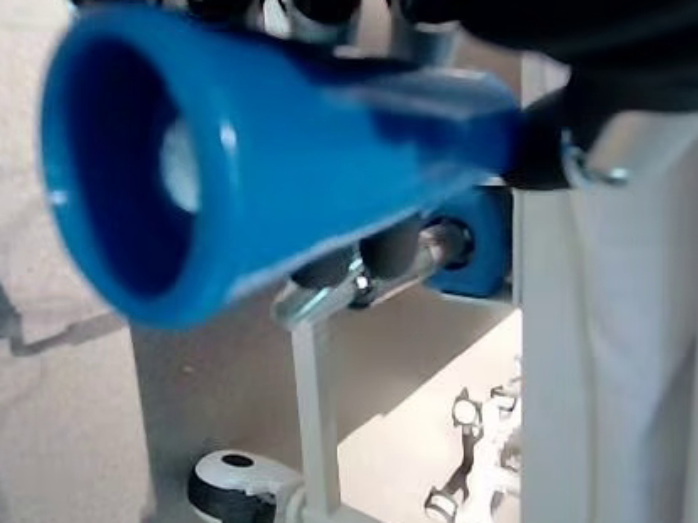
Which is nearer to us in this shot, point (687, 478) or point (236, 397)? point (687, 478)
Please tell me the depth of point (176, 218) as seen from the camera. 7.4 centimeters
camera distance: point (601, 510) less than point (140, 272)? no
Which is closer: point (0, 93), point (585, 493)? point (585, 493)
